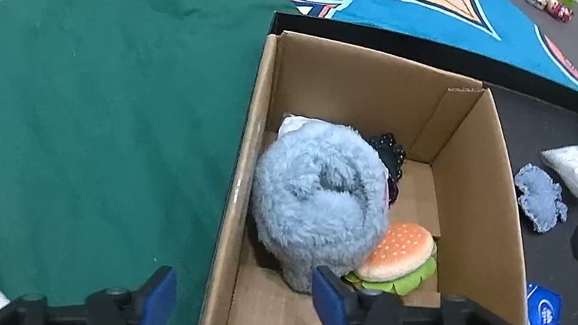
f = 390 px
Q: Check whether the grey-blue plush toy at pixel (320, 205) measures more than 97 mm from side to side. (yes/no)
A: no
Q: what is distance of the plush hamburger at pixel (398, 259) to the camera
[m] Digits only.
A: 0.212
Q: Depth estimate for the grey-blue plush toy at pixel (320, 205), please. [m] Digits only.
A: 0.194
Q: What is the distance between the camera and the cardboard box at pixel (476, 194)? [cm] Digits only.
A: 21.5
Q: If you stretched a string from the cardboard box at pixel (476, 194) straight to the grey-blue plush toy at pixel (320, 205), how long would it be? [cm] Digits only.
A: 11.2
